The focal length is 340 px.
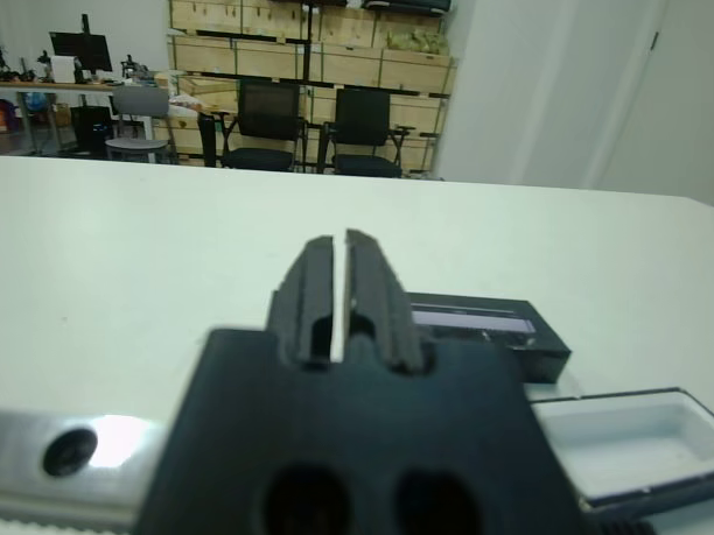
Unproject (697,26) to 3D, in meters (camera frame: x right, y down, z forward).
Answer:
(2.204, -1.565, 2.233)

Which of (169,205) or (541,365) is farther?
(169,205)

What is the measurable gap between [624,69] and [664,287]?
3152 millimetres

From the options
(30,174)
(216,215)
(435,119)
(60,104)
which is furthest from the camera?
(60,104)

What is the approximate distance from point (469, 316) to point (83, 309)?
0.254 metres

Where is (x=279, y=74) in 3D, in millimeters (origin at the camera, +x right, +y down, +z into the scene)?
(-606, -1511, 2669)

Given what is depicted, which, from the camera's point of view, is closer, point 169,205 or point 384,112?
point 169,205

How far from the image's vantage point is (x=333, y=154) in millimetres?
2615

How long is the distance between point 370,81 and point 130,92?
177.2 centimetres

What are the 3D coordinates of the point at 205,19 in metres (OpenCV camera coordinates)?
(-1.134, -1.869, 2.525)

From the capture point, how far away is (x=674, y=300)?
327 mm

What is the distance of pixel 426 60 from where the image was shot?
8.737ft

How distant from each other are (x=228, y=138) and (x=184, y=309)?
2.523 metres

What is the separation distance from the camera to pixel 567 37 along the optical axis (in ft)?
8.253

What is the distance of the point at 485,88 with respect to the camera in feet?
8.643

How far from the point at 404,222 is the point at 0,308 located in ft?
1.267

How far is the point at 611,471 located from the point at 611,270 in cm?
27.2

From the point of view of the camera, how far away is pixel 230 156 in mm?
2299

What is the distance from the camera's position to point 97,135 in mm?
3019

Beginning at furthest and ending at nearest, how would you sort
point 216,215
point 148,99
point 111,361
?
1. point 148,99
2. point 216,215
3. point 111,361

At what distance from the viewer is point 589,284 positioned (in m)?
0.336

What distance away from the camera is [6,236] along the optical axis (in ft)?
0.981

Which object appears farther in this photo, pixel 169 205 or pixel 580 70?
pixel 580 70
